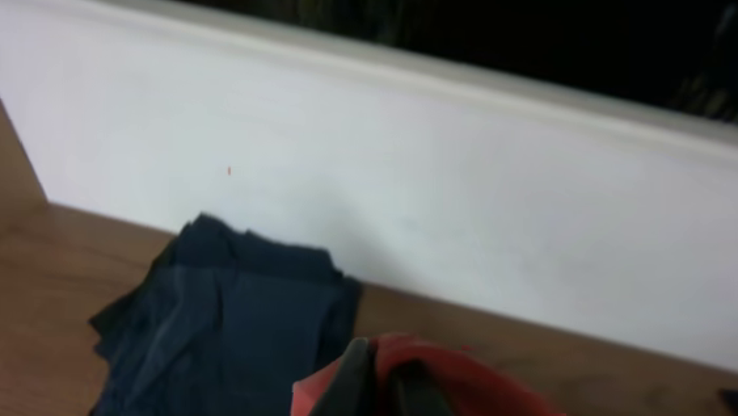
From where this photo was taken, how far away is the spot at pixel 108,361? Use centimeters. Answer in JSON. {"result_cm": 51.5}
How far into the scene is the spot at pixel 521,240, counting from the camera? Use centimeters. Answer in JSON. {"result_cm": 60.7}
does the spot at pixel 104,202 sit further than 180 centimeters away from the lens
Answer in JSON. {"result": false}
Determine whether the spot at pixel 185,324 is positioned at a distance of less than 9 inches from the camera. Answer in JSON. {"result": false}
